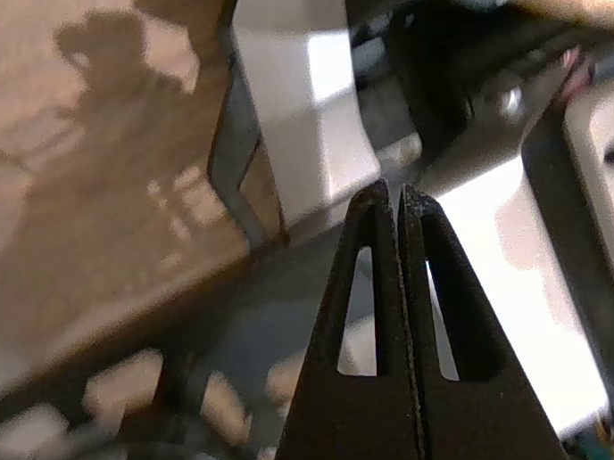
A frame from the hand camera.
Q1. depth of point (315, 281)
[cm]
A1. 24.6 cm or so.

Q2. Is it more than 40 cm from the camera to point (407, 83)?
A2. Yes.

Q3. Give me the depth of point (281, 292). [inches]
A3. The depth is 9.7 in.

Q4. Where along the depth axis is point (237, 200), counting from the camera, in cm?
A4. 55.6 cm from the camera.

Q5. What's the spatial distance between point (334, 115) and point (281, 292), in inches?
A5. My estimate is 10.7 in.

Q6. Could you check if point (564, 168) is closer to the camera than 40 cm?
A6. Yes.

